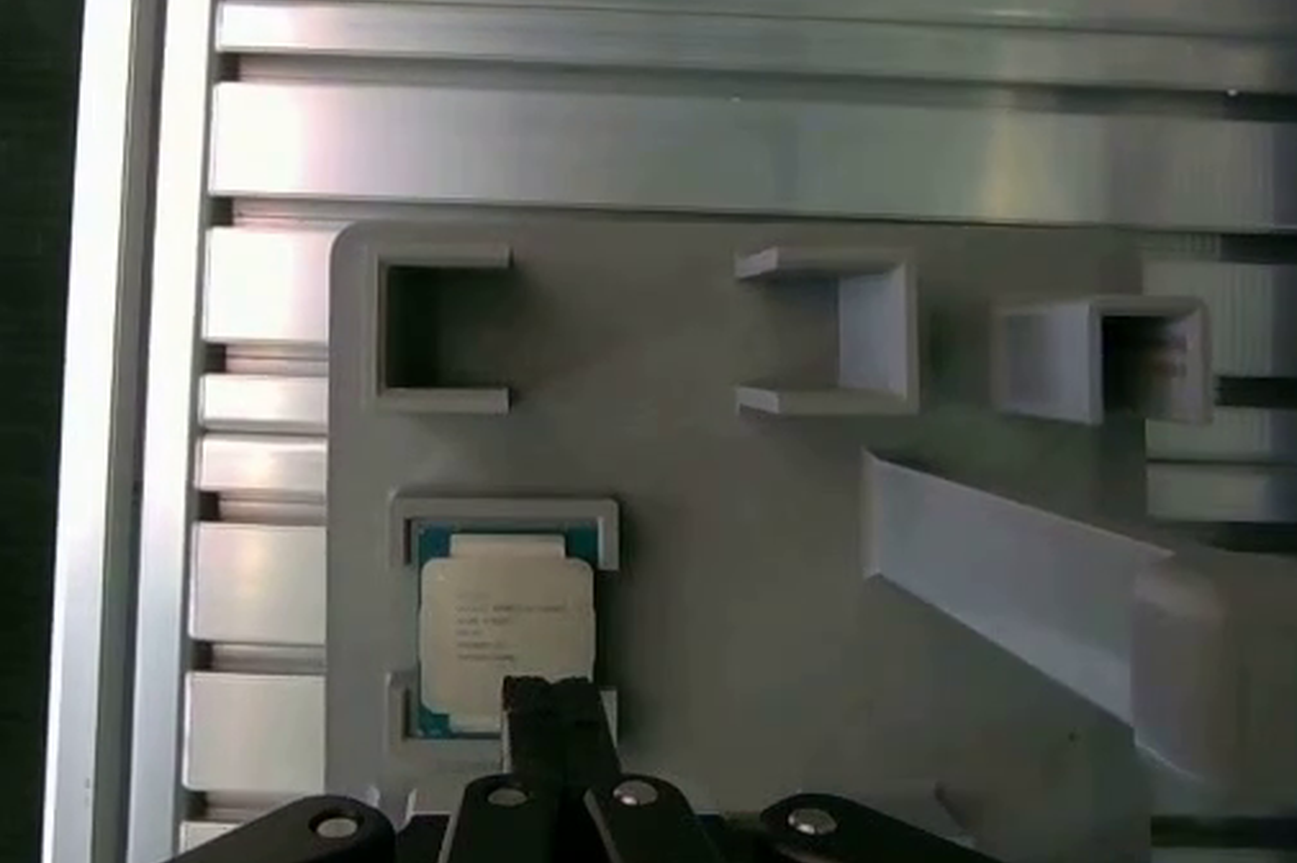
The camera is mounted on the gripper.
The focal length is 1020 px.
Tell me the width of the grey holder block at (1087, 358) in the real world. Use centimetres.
2.8 cm, roughly.
